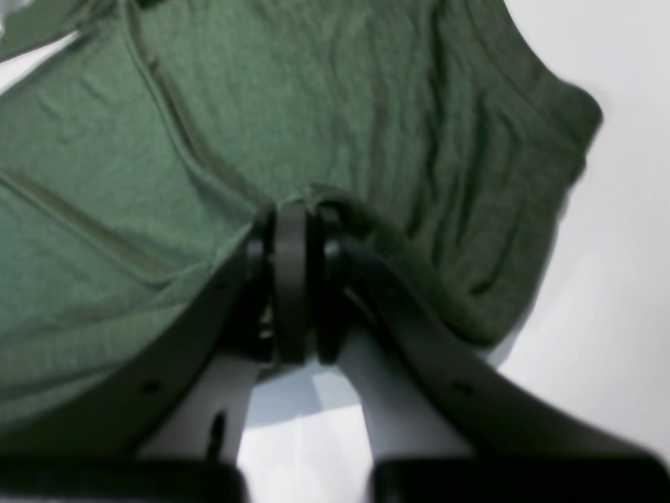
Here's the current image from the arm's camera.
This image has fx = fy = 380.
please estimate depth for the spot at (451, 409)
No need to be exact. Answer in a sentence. The distance from the camera to the spot at (451, 409) comes out to 2 inches.
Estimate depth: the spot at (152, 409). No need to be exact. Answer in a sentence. The camera sees the spot at (152, 409) at a depth of 2 inches.
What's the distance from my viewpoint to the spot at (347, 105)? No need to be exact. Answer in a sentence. Along the camera's viewing axis, the spot at (347, 105) is 10 inches out.
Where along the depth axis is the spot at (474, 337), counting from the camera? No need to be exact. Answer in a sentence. The spot at (474, 337) is at a depth of 7 inches.
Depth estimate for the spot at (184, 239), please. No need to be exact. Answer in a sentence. The depth of the spot at (184, 239) is 10 inches.
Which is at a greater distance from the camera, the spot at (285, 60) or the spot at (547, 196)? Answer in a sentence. For the spot at (285, 60) versus the spot at (547, 196), the deeper object is the spot at (285, 60).
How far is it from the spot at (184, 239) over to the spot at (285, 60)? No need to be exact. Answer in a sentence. The spot at (184, 239) and the spot at (285, 60) are 6 inches apart.
